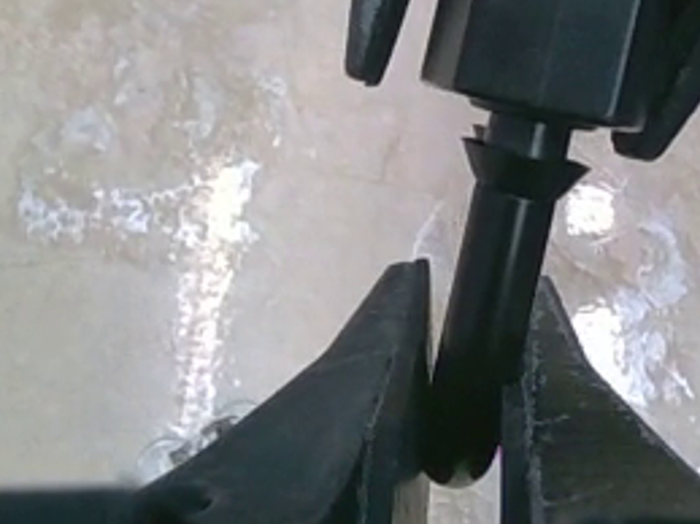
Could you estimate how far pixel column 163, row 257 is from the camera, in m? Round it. Around 0.35m.
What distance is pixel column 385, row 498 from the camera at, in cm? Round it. The camera is 9cm from pixel column 385, row 498.
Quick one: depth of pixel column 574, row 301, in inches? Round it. 14in.
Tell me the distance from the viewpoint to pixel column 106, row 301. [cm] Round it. It's 35cm away.
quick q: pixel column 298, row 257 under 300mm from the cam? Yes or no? no
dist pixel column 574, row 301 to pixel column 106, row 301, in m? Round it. approx 0.15m
